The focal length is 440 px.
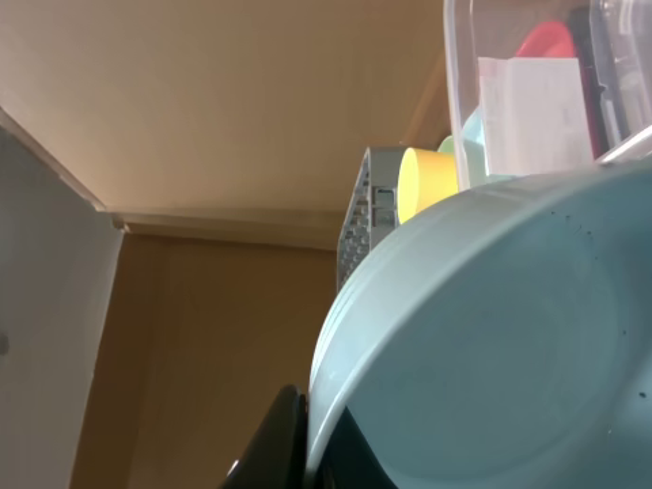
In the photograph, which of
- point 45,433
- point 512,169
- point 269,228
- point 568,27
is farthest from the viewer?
point 45,433

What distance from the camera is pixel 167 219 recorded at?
4.046 feet

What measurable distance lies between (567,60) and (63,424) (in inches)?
103.16

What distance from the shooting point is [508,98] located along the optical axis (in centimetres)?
26.6

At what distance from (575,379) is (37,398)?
2.708 metres

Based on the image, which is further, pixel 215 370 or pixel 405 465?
pixel 215 370

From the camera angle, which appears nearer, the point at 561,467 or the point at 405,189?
the point at 561,467

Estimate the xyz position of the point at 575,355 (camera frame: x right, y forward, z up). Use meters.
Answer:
(0.072, 0.129, -0.032)

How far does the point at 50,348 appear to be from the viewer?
2290 millimetres

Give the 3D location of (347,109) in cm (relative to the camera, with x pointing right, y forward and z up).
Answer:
(3.7, 78.4, 24.0)

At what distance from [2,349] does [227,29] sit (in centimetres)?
244.6

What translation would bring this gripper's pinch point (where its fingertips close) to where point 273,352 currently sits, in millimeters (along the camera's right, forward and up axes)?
(-132, 1044, -245)

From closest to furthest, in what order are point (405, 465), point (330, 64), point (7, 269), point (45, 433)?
1. point (405, 465)
2. point (330, 64)
3. point (45, 433)
4. point (7, 269)

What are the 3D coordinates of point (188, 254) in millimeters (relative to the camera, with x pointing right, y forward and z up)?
(-384, 1213, -28)

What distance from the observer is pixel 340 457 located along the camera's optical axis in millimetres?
63

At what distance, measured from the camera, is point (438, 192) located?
387mm

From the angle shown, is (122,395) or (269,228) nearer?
(122,395)

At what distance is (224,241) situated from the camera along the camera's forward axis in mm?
1243

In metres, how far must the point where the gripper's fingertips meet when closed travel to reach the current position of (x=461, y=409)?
0.054

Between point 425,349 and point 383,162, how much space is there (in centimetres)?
53.0

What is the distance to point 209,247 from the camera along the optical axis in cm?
122.9

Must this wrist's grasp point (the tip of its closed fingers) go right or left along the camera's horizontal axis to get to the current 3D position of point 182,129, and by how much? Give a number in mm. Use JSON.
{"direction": "left", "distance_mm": 275}

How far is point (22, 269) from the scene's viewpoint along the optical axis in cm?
239.5

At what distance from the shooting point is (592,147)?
0.256 m

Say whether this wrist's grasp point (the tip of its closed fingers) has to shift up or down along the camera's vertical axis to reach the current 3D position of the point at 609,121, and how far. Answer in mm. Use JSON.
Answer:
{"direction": "up", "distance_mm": 107}

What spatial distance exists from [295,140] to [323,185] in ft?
0.685

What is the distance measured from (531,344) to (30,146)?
3.489 feet
